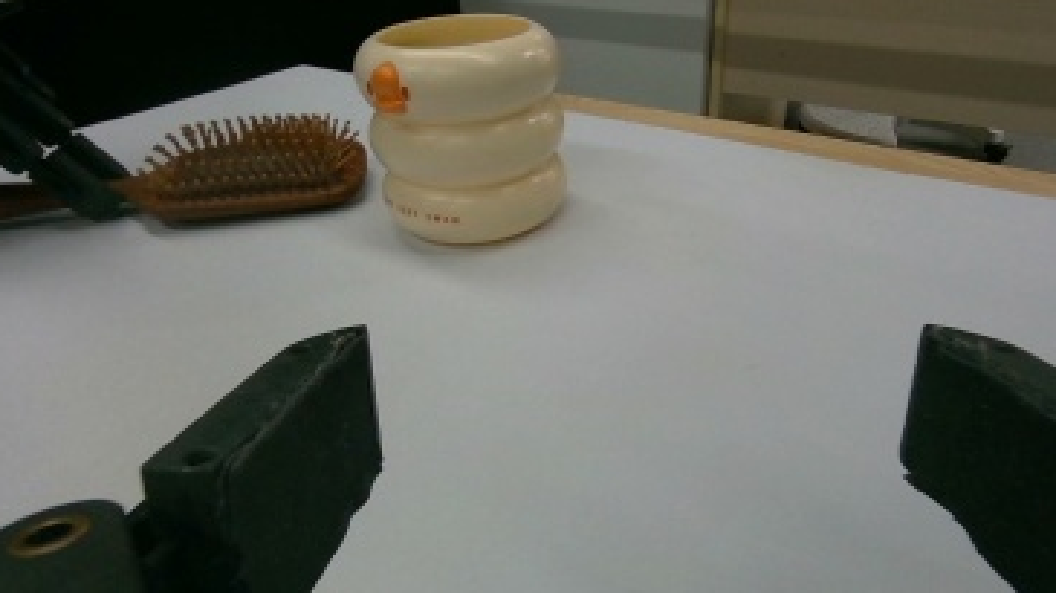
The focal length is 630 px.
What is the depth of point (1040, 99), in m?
1.165
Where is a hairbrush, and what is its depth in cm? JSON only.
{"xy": [261, 163], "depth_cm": 36.8}
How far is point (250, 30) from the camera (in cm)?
138.0
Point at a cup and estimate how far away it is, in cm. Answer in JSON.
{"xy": [458, 73], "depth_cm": 28.0}
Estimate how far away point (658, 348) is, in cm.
26.1
